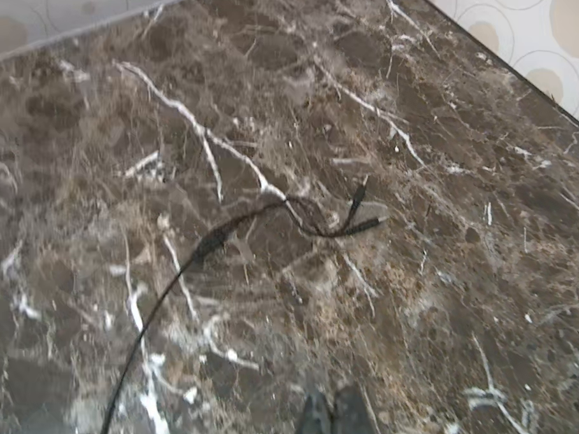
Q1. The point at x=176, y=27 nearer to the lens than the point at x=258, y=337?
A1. no

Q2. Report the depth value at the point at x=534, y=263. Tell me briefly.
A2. The point at x=534, y=263 sits about 40.7 centimeters away.

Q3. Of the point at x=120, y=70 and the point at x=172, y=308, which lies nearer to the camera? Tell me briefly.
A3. The point at x=172, y=308 is nearer.

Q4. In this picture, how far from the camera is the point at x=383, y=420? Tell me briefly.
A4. Close to 34.6 centimeters.

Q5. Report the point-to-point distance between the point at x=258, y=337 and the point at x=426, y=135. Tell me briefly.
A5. Approximately 28.2 centimeters.

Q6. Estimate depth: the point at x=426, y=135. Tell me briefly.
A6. About 48.4 centimeters from the camera.

